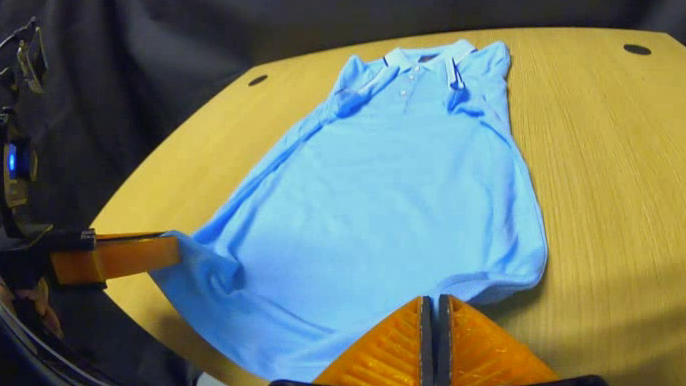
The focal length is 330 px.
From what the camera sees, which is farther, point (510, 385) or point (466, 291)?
point (466, 291)

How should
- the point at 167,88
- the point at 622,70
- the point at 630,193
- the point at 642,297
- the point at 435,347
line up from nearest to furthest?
the point at 435,347 < the point at 642,297 < the point at 630,193 < the point at 622,70 < the point at 167,88

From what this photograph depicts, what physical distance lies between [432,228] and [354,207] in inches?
3.35

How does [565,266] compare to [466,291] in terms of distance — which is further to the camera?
[565,266]

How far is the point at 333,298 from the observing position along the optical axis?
258 mm

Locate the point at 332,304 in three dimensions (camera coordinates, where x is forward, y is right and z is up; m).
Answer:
(0.254, -0.014, -0.105)

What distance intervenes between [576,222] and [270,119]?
49.6 centimetres

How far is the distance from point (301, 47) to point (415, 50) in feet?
1.14

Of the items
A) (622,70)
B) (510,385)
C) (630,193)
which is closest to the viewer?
(510,385)

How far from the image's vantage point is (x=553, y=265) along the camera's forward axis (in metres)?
0.20

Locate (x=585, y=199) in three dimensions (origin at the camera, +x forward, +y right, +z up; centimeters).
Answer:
(22.0, 20.8, -1.1)

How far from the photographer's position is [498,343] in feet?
0.31

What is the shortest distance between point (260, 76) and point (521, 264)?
0.78 metres

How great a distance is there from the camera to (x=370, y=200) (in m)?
0.32

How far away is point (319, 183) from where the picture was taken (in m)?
0.36

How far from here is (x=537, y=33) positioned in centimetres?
49.2

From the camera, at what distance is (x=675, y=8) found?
29.1 cm

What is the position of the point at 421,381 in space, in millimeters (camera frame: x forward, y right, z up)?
(82, 19, -68)

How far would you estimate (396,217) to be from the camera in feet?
0.97

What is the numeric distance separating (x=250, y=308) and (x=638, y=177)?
38.5 centimetres

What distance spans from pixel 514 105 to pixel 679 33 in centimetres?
62.7

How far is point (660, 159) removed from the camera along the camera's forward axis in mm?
201

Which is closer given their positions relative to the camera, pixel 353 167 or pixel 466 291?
pixel 466 291
